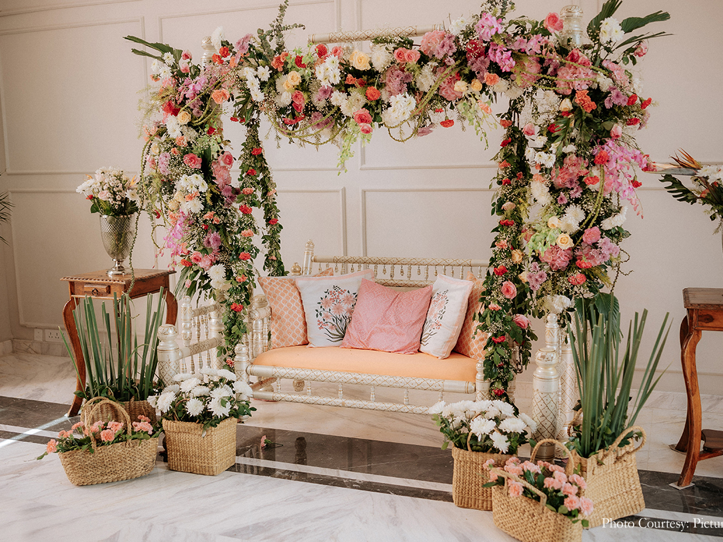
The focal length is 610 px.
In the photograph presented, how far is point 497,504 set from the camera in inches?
104

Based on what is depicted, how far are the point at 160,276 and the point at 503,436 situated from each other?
2893 mm

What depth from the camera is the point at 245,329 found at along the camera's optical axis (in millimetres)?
3780

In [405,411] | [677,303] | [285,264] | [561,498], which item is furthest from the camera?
[285,264]

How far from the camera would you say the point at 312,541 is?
2.63 metres

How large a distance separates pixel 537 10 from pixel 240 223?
2442 mm

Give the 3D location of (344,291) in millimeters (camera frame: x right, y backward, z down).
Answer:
(-110, -3967, 130)

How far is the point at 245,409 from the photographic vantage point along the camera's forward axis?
3.32 meters

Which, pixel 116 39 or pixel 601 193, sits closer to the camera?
pixel 601 193

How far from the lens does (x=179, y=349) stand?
3710 mm

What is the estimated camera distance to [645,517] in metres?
2.73

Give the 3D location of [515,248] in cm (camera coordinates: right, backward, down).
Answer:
(79, -312, -12)

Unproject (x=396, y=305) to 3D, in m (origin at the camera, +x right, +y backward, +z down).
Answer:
(0.22, -3.78, 0.21)

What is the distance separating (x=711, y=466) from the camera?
326 centimetres

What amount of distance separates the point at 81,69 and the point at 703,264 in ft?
16.9

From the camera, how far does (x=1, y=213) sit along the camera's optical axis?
5671 millimetres

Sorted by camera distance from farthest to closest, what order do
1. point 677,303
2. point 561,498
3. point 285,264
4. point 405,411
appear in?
1. point 285,264
2. point 677,303
3. point 405,411
4. point 561,498

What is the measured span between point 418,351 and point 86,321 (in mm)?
1897

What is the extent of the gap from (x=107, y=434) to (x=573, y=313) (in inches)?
95.4

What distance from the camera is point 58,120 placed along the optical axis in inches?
214

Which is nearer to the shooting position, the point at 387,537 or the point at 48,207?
the point at 387,537

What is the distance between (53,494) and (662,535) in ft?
9.51

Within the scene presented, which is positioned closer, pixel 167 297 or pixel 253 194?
pixel 253 194
